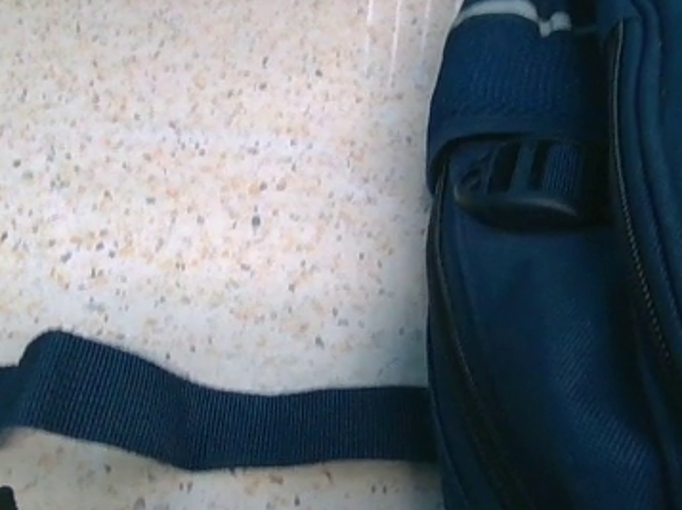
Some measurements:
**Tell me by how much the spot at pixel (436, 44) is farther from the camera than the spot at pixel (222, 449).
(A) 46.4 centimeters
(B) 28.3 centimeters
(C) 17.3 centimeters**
C

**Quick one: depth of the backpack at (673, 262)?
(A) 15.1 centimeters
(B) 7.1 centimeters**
A

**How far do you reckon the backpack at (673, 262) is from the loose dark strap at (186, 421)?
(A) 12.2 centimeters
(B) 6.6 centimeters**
A

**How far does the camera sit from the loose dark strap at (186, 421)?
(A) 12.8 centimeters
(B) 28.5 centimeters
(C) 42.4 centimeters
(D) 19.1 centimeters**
D

